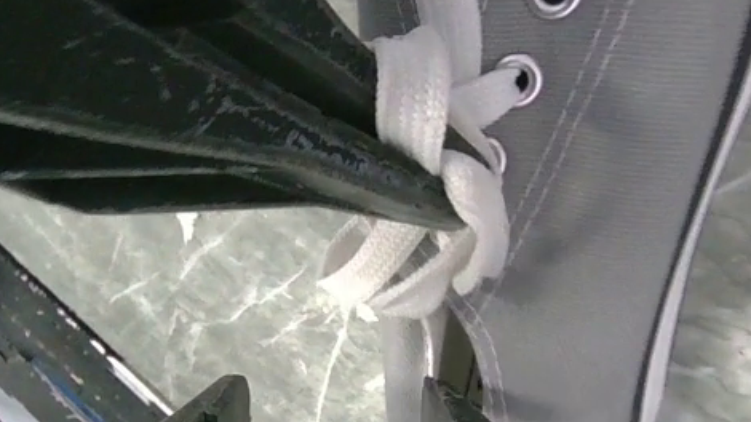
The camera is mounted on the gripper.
I want to know how far the sneaker @ column 590, row 47 is from the camera. Answer in millimetres. Return JSON.

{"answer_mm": 117}

Would the tool's pointing direction hit within 40 mm of the sneaker @ column 590, row 47? Return JSON.

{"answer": false}

